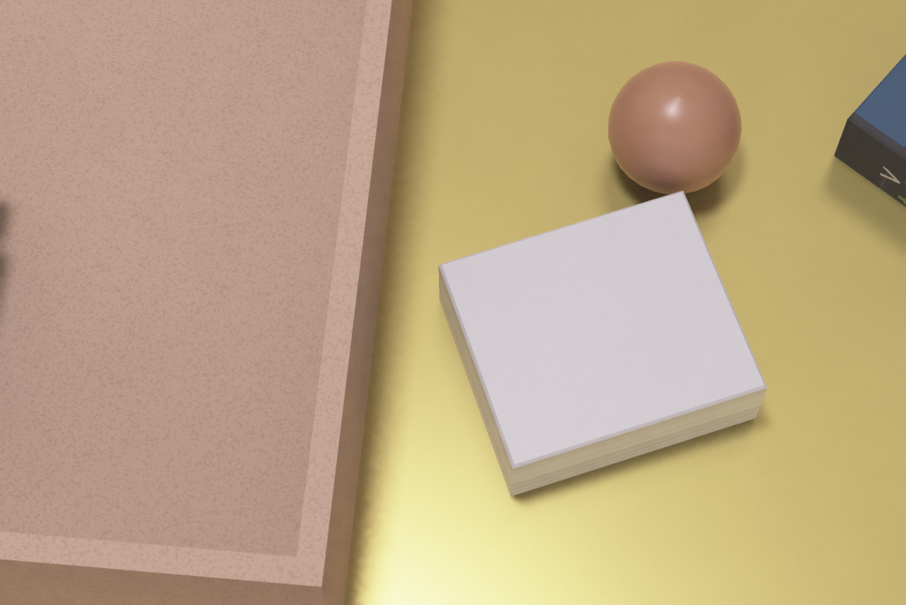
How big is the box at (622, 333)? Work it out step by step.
Actual size ≈ 8.3 cm
Opposite edges: (469, 382), (729, 299)
Size in pixels = √((729 - 469)² + (382 - 299)²) = 273 px
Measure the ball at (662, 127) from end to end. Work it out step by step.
Actual size ≈ 4.2 cm
Opposite edges: (608, 127), (741, 127)
Size in pixels = 741 - 608 = 133 px
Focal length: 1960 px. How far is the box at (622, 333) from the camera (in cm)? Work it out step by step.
Distance = focal length · actual size / size in pixels = 1960 · 8.3 / 273 = 59.6 cm
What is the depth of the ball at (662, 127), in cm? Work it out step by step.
Distance = focal length · actual size / size in pixels = 1960 · 4.2 / 133 = 61.9 cm
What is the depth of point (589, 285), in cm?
60.1
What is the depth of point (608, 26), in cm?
67.1
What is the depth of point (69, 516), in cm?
59.7
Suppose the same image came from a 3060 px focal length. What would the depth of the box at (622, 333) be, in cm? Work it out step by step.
Distance = focal length · actual size / size in pixels = 3060 · 8.3 / 273 = 93.0 cm
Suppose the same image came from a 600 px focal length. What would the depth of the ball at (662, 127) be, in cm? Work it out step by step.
Distance = focal length · actual size / size in pixels = 600 · 4.2 / 133 = 18.9 cm
